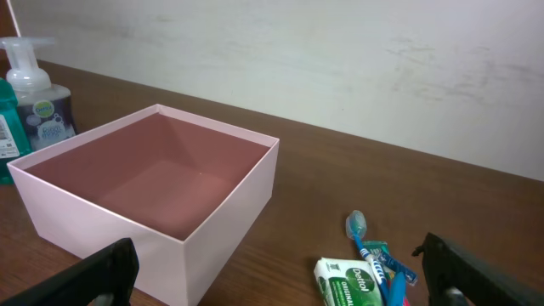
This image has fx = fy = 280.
What is the fingertip distance to the teal mouthwash bottle located at 14,143?
A: 41 centimeters
B: 24 centimeters
C: 68 centimeters
A
What advance is still needed to bring the fingertips level with the blue toothbrush located at 355,222?
A: 9 centimeters
B: 20 centimeters
B
Lateral offset, tool tip to the blue toothbrush located at 355,222?
A: left 10 centimeters
B: right 10 centimeters
B
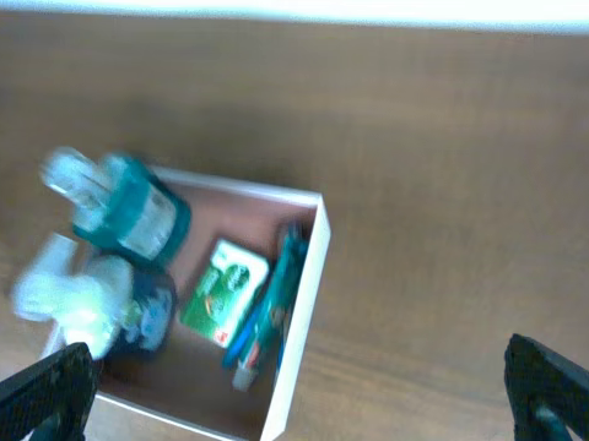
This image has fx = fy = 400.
What is the fingertip distance to the teal bottle located at 131,214?
A: 39 centimeters
B: 28 centimeters
B
What advance is still needed to bring the fingertips level with the green Dettol soap pack located at 216,310?
A: 23 centimeters
B: 49 centimeters
A
Lateral offset, tool tip to the green Dettol soap pack located at 216,310?
A: left 6 centimeters
B: right 6 centimeters
A
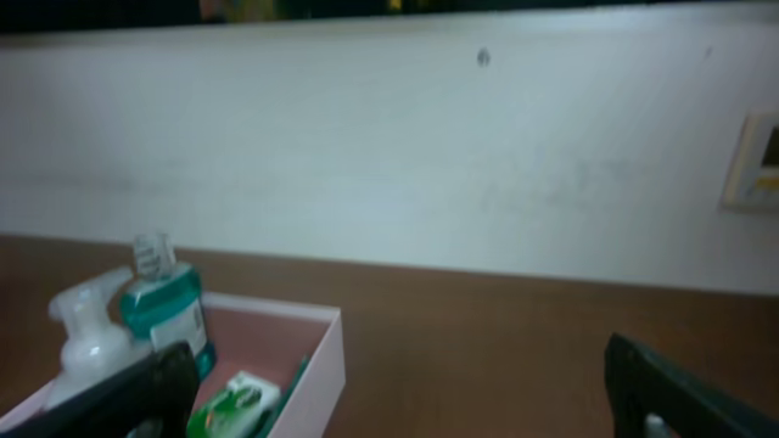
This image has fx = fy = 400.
What is the fingertip distance to the teal bottle located at 161,308?
A: 59 centimeters
B: 35 centimeters
B
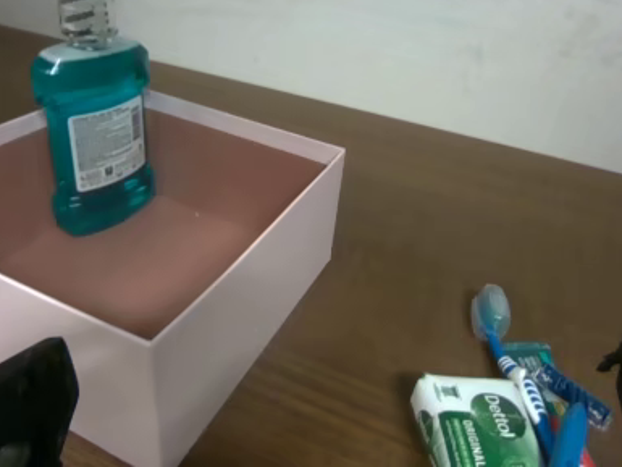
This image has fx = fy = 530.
What is the fingertip distance to the blue toothbrush located at 490,307?
A: 103 centimeters
B: 26 centimeters
C: 52 centimeters
D: 13 centimeters
B
